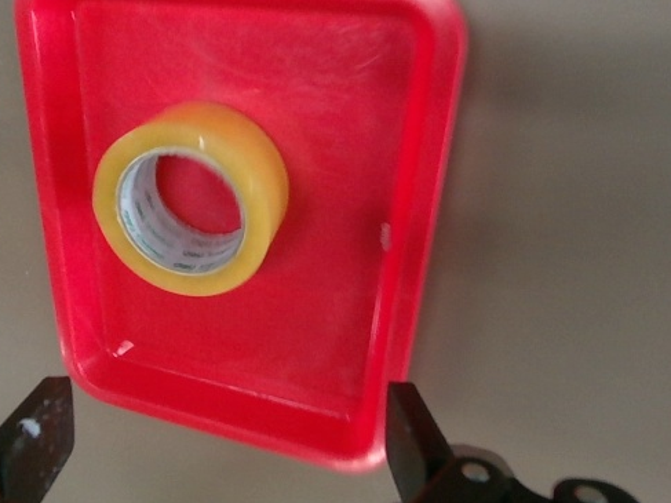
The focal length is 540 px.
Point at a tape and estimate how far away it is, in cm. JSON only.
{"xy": [263, 177], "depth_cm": 31.8}
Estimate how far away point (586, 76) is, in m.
0.27
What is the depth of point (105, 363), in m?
0.45
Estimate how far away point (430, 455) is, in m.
0.11
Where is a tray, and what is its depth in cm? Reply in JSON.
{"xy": [430, 183], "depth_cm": 29.4}
